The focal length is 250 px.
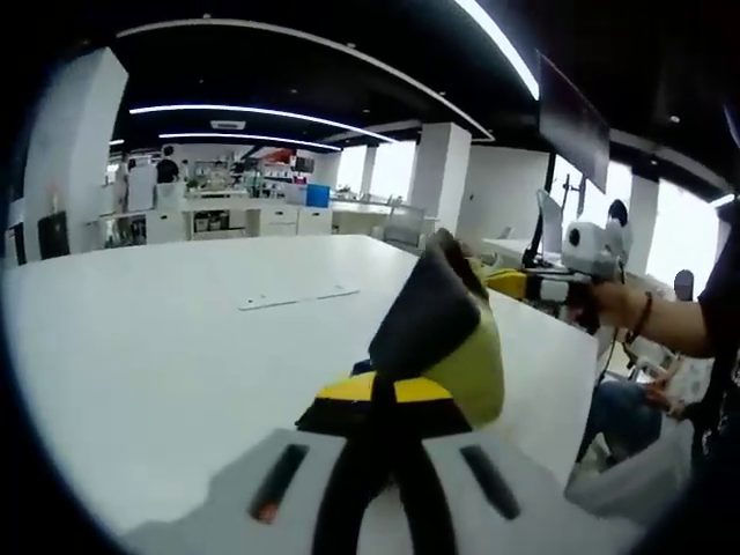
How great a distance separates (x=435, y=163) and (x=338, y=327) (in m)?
4.584

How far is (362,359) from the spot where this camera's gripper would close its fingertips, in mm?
259

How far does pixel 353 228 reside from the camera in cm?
320.8

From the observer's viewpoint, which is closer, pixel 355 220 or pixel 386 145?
pixel 355 220

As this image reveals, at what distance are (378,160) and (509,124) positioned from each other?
3.552 meters

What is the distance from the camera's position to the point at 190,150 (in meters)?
4.349

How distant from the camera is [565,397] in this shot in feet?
0.963

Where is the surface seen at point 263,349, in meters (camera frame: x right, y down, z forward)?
(-0.185, 0.123, 0.338)

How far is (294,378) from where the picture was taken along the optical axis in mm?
298

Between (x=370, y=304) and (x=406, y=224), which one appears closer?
(x=370, y=304)

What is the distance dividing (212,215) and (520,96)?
5.667 metres

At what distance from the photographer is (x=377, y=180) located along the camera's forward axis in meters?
6.110

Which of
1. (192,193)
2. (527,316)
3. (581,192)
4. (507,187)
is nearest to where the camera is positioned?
(527,316)

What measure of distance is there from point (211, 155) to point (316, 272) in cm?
663.7

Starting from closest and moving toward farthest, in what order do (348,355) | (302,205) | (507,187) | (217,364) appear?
(217,364) < (348,355) < (302,205) < (507,187)

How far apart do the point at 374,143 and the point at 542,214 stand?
602.9 centimetres

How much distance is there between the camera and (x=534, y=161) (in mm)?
3965

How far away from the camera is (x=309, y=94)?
3410 millimetres

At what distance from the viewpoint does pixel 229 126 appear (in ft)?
14.566

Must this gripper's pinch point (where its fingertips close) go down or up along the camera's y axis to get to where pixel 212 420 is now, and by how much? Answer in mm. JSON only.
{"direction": "down", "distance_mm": 121}

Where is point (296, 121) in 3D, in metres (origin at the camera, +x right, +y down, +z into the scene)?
(-2.137, -3.786, 5.104)

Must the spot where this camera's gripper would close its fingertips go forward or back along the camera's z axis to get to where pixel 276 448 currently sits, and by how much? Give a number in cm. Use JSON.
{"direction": "back", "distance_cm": 7.2}

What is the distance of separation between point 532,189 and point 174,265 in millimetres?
5396

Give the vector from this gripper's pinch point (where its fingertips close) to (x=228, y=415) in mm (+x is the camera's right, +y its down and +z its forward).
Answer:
(-176, 118, 83)

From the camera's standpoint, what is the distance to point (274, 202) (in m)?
2.462

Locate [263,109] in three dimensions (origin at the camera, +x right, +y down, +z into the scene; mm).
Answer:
(-2327, -3199, 3633)

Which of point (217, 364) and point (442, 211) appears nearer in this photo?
point (217, 364)
